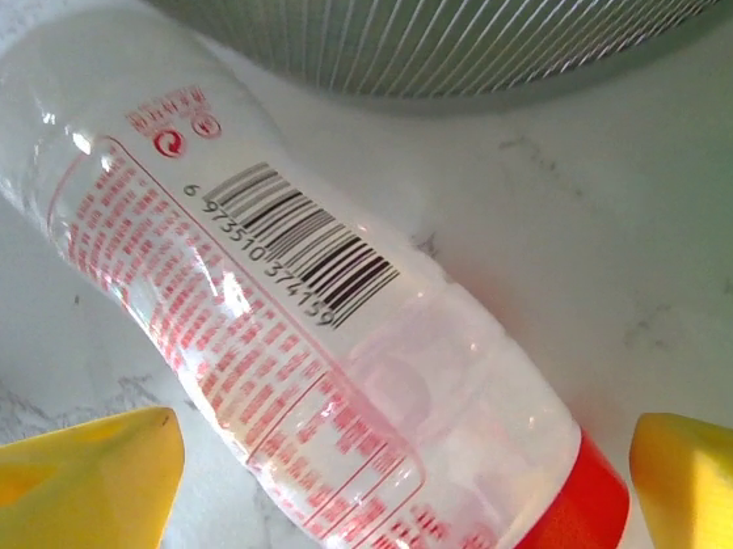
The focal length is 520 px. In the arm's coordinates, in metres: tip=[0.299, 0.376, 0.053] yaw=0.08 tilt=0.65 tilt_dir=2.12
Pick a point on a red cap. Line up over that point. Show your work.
Red cap: pixel (577, 505)
Where the gripper would land: (406, 437)
Offset right in the image ≈ 0.029 m
Offset up in the image ≈ -0.006 m
Image right, in the arm's axes = (cos(yaw), sin(yaw)) = (cos(0.08), sin(0.08)) = (0.997, 0.080)
Image up, in the arm's axes = (-sin(yaw), cos(yaw)) = (-0.080, 0.997)
Move = offset right * image right + offset up * image up = 0.029 * (0.997, 0.080) + (-0.006) * (-0.080, 0.997) = (0.029, -0.004) m
Target = tip + move = (0.299, 0.376) + (0.029, -0.004) = (0.328, 0.372) m
Distance to move = sqrt(0.029^2 + (-0.004)^2) = 0.029 m
Lined up already (within 0.02 m)? 0.029 >= 0.02, so no
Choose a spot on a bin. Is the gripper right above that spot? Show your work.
Bin: pixel (483, 12)
Where the gripper would land: (406, 437)
Offset right in the image ≈ 0.018 m
Offset up in the image ≈ 0.072 m
Image right, in the arm's axes = (cos(yaw), sin(yaw)) = (cos(0.08), sin(0.08)) = (0.997, 0.080)
Image up, in the arm's axes = (-sin(yaw), cos(yaw)) = (-0.080, 0.997)
Move = offset right * image right + offset up * image up = 0.018 * (0.997, 0.080) + 0.072 * (-0.080, 0.997) = (0.012, 0.073) m
Target = tip + move = (0.299, 0.376) + (0.012, 0.073) = (0.311, 0.449) m
Distance to move = sqrt(0.012^2 + 0.073^2) = 0.074 m
Lined up (within 0.02 m)? 0.074 >= 0.02, so no
